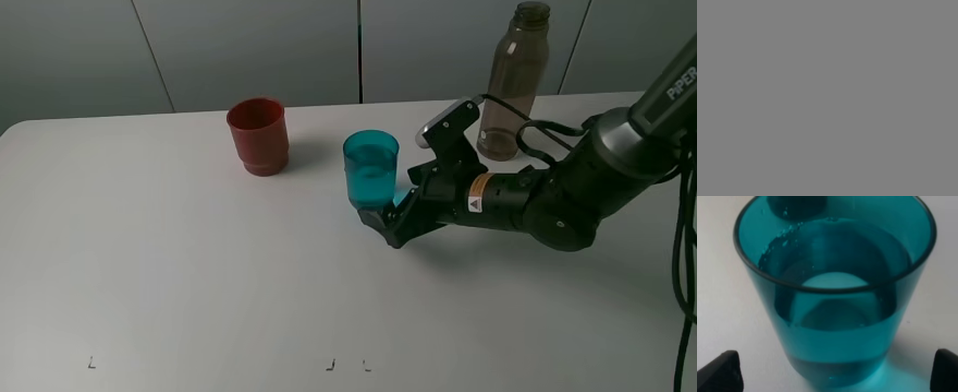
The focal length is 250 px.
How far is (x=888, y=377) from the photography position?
159mm

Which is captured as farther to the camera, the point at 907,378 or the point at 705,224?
the point at 705,224

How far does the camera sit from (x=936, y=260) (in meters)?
0.217

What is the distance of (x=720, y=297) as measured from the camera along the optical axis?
0.200 meters

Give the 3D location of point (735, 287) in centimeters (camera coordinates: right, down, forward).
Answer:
(-7.5, -0.6, 20.4)

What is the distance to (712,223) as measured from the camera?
256 mm

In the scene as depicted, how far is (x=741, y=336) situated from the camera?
0.584 feet

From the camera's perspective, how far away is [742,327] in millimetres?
182

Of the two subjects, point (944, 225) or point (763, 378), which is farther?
point (944, 225)

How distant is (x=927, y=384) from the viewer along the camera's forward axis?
6.13 inches

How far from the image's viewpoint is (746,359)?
168mm

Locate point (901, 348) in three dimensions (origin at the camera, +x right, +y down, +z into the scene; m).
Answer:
(0.050, 0.036, 0.170)

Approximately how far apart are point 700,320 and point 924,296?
171mm

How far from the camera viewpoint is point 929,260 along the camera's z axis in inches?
8.57

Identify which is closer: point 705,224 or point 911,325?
point 911,325

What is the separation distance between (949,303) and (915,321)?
32mm

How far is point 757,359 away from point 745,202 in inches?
7.26

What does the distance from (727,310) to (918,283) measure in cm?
15.2

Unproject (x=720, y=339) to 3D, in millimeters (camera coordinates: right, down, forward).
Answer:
(-76, 32, 177)

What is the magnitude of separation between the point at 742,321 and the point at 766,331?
2.1 cm

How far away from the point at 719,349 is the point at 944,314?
0.162m
